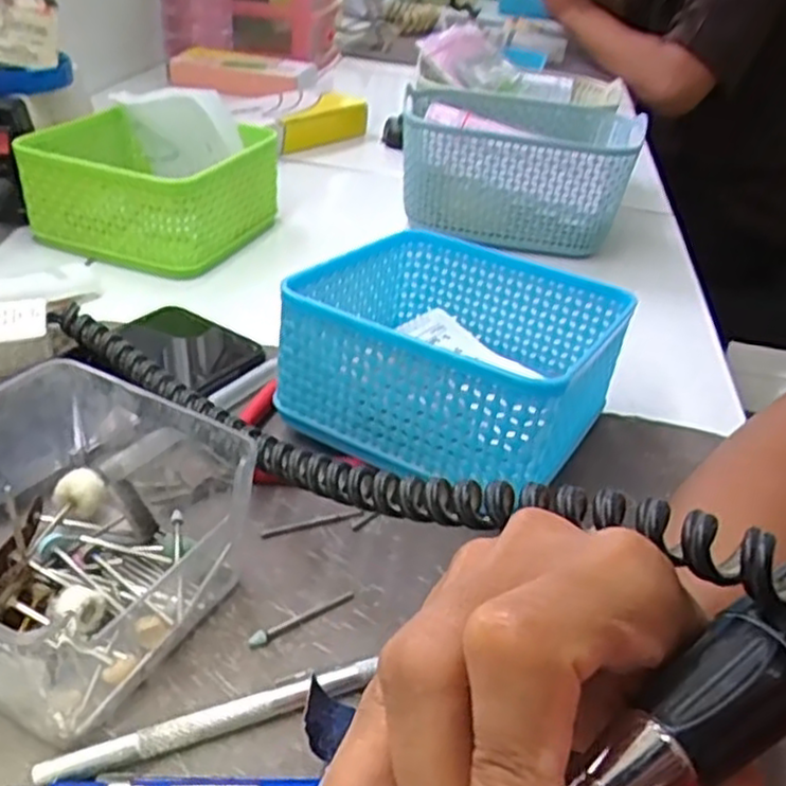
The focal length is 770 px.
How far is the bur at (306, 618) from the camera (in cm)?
27.1
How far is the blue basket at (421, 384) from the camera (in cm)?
35.8
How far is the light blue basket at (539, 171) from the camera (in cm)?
58.0
